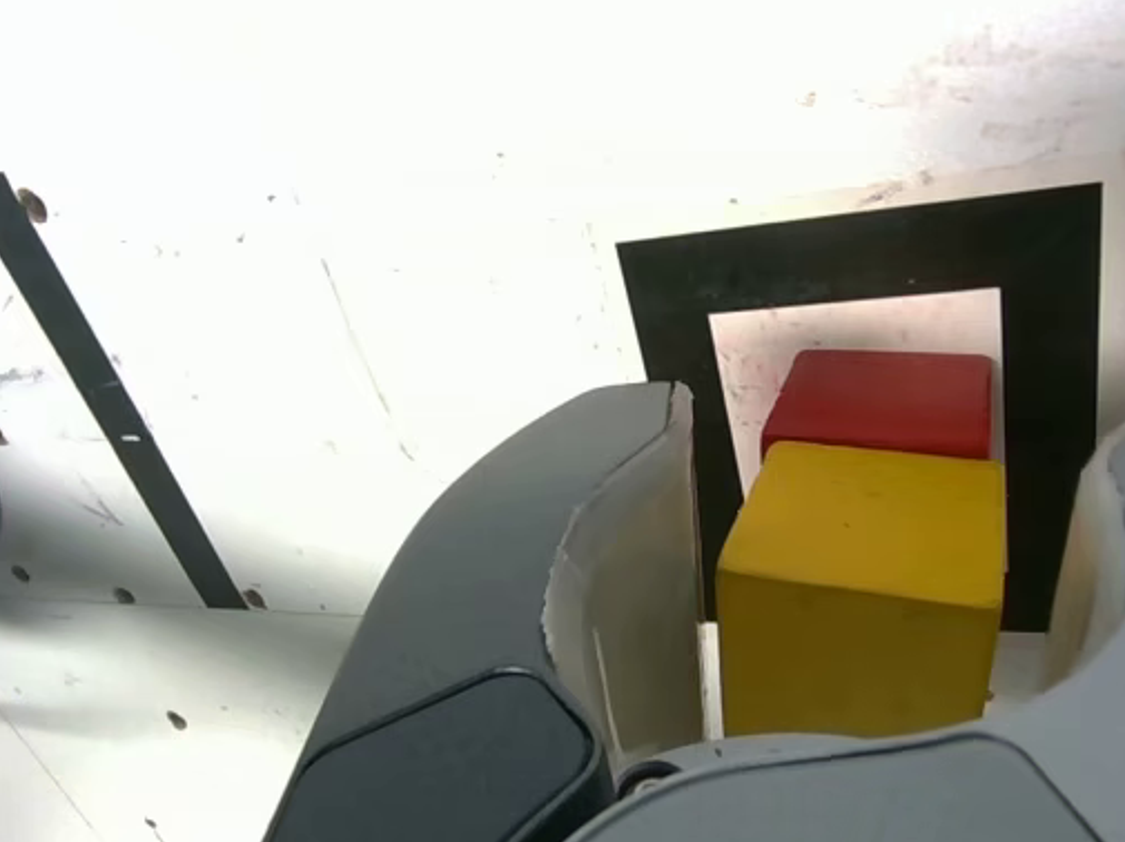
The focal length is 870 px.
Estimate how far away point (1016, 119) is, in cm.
15.6
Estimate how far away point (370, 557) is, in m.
0.269
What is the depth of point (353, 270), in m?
0.216
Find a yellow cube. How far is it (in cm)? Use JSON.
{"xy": [863, 555], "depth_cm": 12.9}
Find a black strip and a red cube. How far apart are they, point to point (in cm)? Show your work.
Black strip: at (116, 415), depth ≈ 27.0 cm
Red cube: at (874, 399), depth ≈ 16.6 cm
Offset across the image ≈ 21.4 cm
Depth offset = 27.0 - 16.6 = 10.4 cm
Straight-line distance = √(offset across the image² + depth offset²) = √(21.4² + 10.4²) = 23.8 cm
